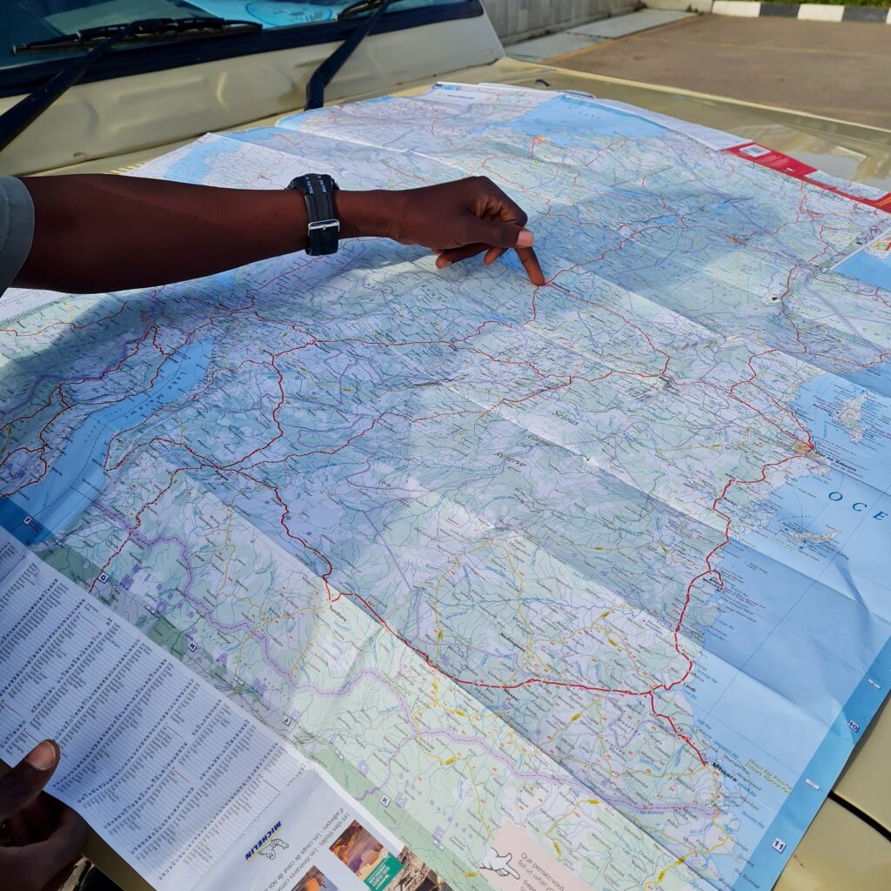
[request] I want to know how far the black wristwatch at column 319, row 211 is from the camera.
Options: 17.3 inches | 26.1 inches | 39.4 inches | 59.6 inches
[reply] 39.4 inches
